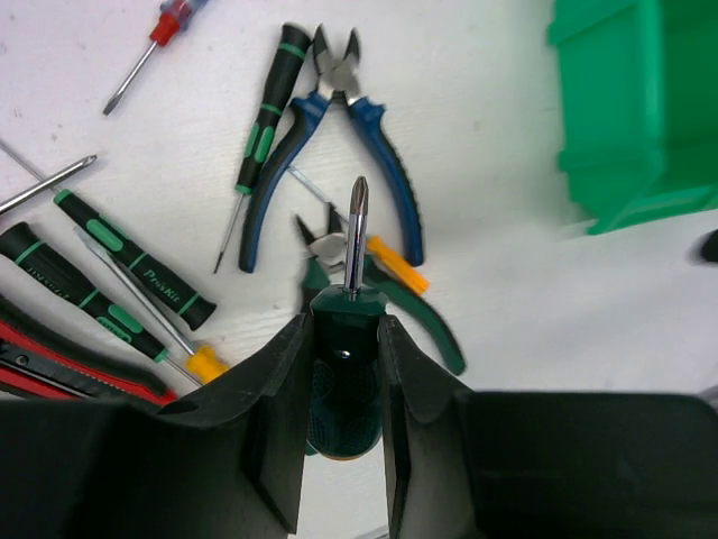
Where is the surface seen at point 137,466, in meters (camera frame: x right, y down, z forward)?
(-0.021, 0.018, 0.041)

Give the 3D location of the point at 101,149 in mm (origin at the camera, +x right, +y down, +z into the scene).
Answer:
(-137, -66, 228)

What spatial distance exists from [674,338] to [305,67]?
0.385 metres

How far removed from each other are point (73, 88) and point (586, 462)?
273 mm

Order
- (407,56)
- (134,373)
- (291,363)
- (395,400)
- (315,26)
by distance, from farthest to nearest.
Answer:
(407,56) → (315,26) → (134,373) → (291,363) → (395,400)

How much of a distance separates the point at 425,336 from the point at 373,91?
0.164 meters

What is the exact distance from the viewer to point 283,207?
26.2 cm

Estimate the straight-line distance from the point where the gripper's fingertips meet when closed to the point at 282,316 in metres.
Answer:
0.127

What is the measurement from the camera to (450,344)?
0.296m

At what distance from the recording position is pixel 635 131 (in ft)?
0.863

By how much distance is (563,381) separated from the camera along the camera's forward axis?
1.147 ft

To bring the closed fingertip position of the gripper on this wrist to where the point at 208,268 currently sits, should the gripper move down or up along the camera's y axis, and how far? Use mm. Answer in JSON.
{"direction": "up", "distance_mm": 20}

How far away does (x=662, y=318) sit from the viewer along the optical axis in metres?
0.381

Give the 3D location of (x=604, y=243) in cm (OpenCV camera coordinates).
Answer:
(19.5, -2.6, 35.0)

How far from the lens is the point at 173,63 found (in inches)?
9.25

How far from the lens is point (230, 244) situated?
0.254 m

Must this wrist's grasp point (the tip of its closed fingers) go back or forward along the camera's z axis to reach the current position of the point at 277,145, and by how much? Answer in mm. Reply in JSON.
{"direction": "forward", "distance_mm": 98}

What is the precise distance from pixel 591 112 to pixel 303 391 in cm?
28.5

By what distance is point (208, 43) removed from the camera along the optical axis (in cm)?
24.0

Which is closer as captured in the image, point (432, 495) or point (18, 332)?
point (432, 495)

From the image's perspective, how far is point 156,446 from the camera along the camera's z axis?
44mm

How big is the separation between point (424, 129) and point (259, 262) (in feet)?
0.452

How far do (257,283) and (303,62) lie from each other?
0.436ft

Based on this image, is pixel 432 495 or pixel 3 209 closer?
pixel 432 495

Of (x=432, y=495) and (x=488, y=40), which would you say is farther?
(x=488, y=40)

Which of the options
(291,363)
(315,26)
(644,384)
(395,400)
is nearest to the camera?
(395,400)

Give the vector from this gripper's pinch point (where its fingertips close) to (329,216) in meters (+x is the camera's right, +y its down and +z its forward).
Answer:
(-0.014, -0.053, 0.121)
